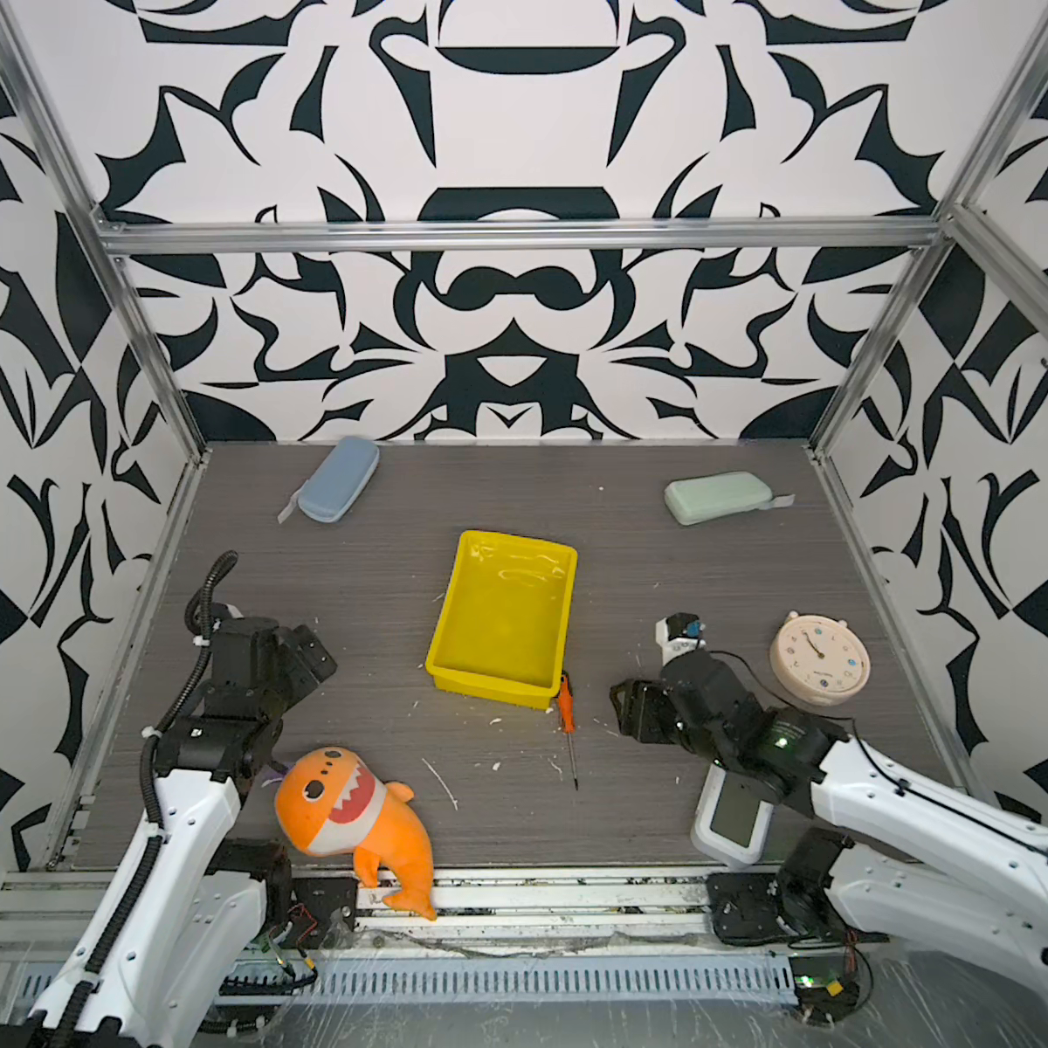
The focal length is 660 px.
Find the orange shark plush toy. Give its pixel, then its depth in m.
(329, 804), 0.746 m
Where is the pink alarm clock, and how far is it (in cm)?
(821, 659), 93.0 cm
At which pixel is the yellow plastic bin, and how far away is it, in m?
(501, 636), 0.979 m
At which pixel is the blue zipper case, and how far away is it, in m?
(331, 489), 1.139 m
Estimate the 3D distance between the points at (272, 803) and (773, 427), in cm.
105.4
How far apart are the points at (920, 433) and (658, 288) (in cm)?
45.5
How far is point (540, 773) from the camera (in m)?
0.858
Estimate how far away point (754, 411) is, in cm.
123.3
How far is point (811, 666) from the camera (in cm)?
92.4
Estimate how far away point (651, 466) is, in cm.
123.8
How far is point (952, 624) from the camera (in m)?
0.937
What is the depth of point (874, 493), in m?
1.139
